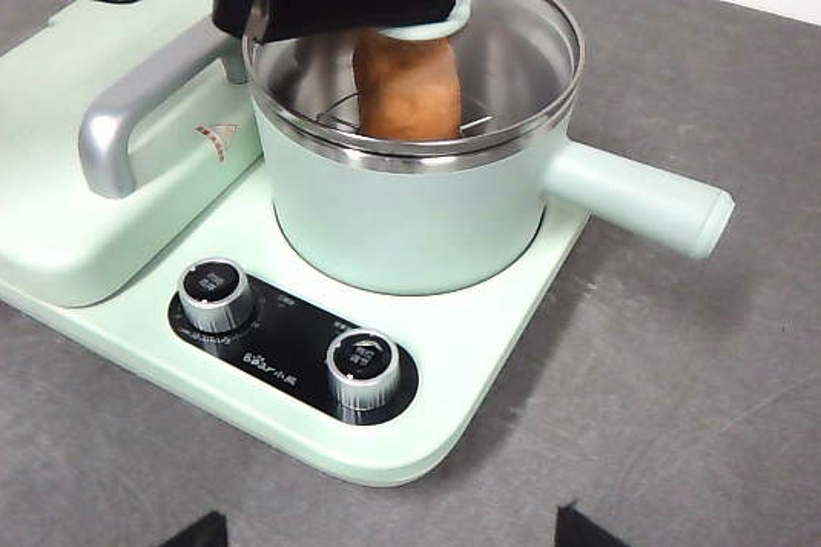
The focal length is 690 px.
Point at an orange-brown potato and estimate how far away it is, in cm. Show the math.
Position in the image: (408, 85)
Endpoints: (356, 85), (459, 85)
Size in the image = 459 − 356 = 103 px
True size ≈ 5.0 cm
Distance from the camera = focal length × true size / size in the image = 690 × 5.0 / 103 = 33.5 cm
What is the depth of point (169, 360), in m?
0.331
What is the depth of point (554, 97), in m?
0.331
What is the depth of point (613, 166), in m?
0.318
